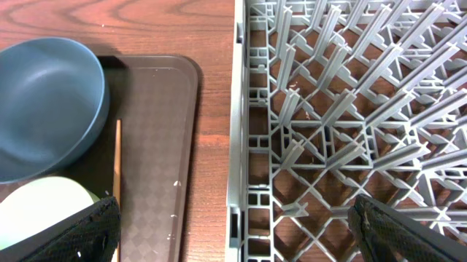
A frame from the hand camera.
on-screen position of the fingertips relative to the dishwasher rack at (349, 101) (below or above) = below
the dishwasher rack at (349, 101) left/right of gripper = right
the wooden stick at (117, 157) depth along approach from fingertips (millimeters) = 192
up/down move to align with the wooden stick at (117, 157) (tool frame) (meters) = down by 0.089
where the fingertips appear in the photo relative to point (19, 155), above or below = below
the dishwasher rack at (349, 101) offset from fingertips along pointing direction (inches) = 5.7
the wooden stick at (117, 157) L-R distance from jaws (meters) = left by 0.149
